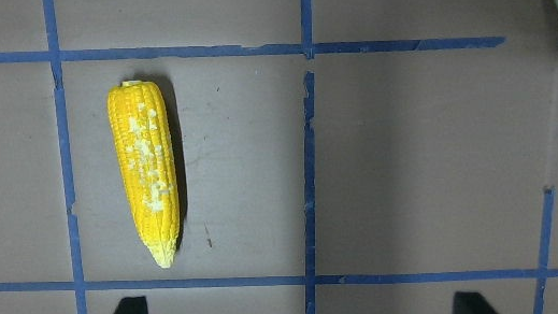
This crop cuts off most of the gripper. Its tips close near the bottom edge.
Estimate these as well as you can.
My camera shows the corn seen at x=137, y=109; should I move up or down in this frame to point straight at it? Seen from the hand camera, aiming at the corn calls for a shift up.
to reach the corn do the jaws go right? no
how far do I still have to push forward to be even with the corn The forward distance from the fingertips along the gripper's pointing direction to the corn is 29 cm.
